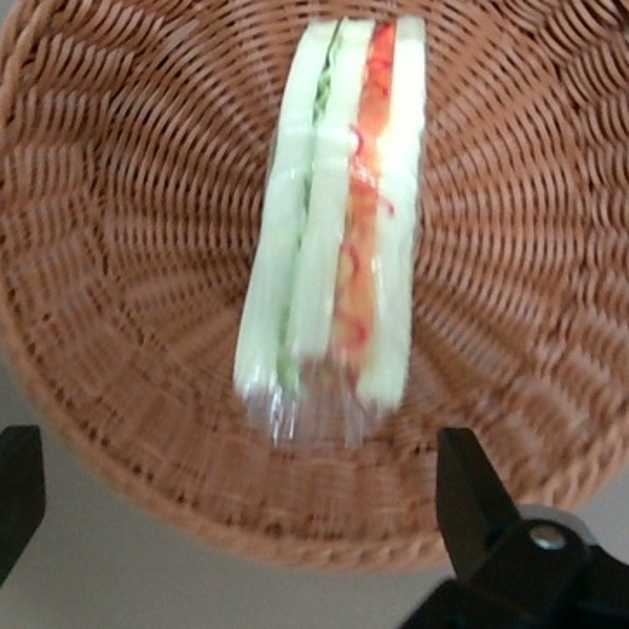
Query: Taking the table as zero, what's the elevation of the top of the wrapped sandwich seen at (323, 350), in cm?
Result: 12.1 cm.
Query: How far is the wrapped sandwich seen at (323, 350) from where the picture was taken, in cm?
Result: 20.0 cm.
